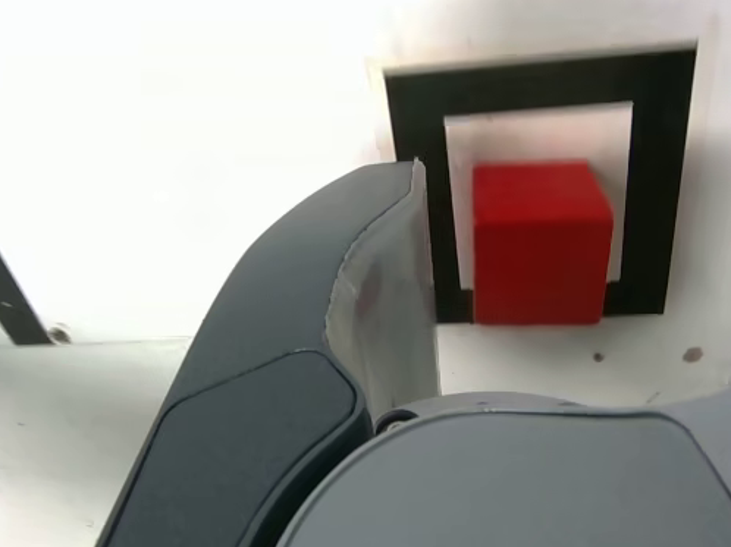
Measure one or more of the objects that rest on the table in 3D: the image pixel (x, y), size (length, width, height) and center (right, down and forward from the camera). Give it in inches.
red cube: [542, 232]; [1.6, 1.6, 1.5]; [2.2, -0.5, 7.3] in

